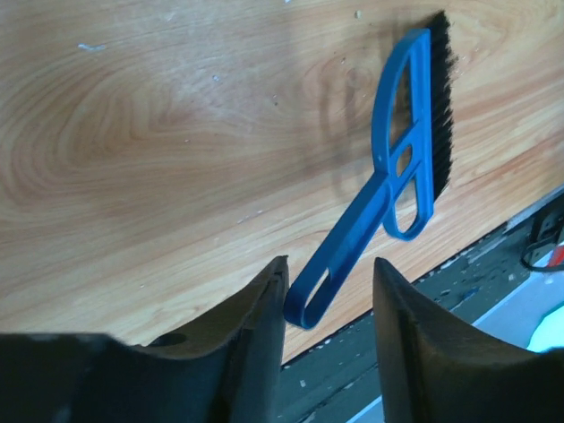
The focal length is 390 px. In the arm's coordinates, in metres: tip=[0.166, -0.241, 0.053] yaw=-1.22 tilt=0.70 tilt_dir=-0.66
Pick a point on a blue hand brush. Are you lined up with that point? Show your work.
Blue hand brush: pixel (423, 49)
Where the gripper would land if it went straight down: (330, 264)
Error right in the picture ~ 0.077 m
Error up in the picture ~ 0.068 m
Picture right, in the arm's axes = (cos(yaw), sin(yaw)) = (cos(-1.22), sin(-1.22)) = (0.344, -0.939)
Picture up, in the arm's axes = (-sin(yaw), cos(yaw)) = (0.939, 0.344)
Move = error right * picture right + error up * picture up = 0.077 * (0.344, -0.939) + 0.068 * (0.939, 0.344) = (0.090, -0.049) m
Goal = tip + move = (0.166, -0.241) + (0.090, -0.049) = (0.256, -0.290) m
Distance to move = sqrt(0.090**2 + (-0.049)**2) = 0.102 m
Lined up (within 0.02 m)? 0.102 >= 0.02, so no
